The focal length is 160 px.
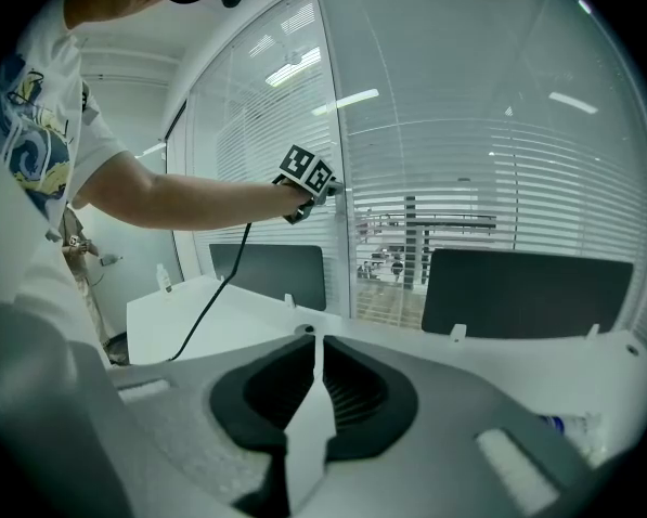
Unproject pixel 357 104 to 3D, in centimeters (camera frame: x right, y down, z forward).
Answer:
(10.5, -46.3, 37.4)

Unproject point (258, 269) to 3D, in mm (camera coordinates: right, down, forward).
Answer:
(-290, 47, 700)

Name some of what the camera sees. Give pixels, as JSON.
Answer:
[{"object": "cable", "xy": [216, 294]}]

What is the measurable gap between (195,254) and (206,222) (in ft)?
4.041

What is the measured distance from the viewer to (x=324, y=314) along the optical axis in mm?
577

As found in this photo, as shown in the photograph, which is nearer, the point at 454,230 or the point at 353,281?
the point at 454,230

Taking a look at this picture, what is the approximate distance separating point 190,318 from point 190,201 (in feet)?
1.992

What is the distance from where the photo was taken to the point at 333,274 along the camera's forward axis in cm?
54.4

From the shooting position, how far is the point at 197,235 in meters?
1.025

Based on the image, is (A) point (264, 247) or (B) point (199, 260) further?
(B) point (199, 260)

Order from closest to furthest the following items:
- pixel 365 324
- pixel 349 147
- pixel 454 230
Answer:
pixel 454 230
pixel 349 147
pixel 365 324

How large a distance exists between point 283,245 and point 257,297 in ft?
1.020

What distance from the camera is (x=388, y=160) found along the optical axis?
390 mm

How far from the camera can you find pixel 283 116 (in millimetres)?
482

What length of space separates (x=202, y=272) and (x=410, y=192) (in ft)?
4.734

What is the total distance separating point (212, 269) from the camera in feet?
3.270

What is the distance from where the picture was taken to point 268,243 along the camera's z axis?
0.654 m

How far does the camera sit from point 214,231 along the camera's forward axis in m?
0.874
